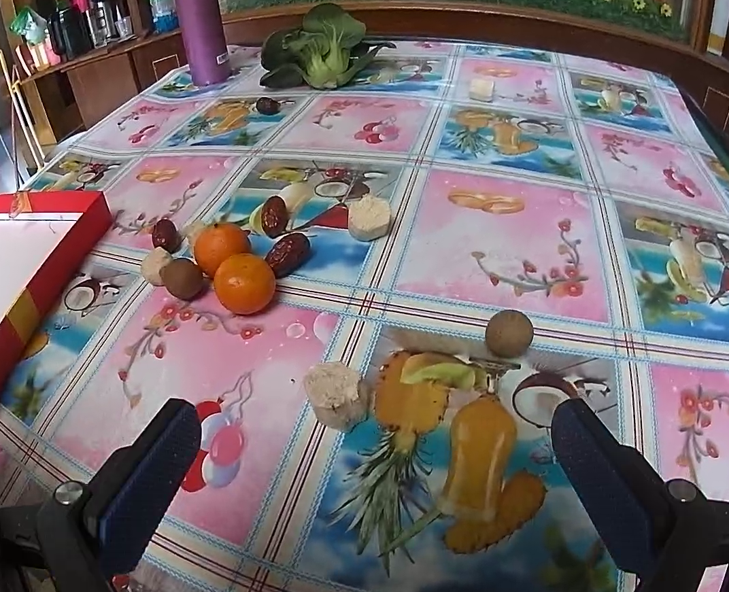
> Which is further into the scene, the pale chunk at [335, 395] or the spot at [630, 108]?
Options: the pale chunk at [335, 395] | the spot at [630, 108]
the spot at [630, 108]
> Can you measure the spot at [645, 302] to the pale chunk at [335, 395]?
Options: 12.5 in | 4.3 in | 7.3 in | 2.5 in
7.3 in
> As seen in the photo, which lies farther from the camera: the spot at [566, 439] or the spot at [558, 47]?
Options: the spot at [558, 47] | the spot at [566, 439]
the spot at [558, 47]
